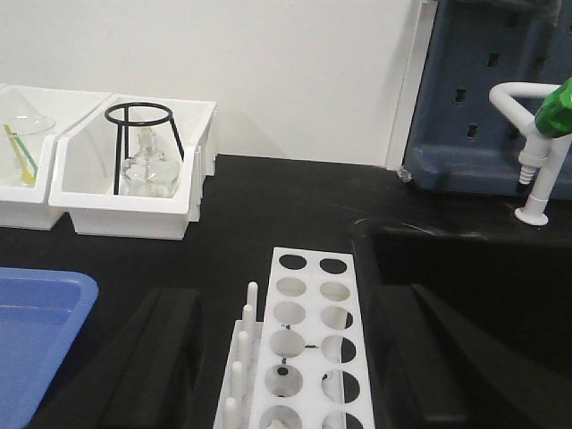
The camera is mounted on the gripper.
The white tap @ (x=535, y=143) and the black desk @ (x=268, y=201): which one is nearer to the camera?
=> white tap
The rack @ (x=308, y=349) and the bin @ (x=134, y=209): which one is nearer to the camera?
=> rack
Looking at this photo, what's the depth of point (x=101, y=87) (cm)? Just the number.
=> 72.9
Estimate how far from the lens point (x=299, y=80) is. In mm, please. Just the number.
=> 718
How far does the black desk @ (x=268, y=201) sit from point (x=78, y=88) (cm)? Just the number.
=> 37.5
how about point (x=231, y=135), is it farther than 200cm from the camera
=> No
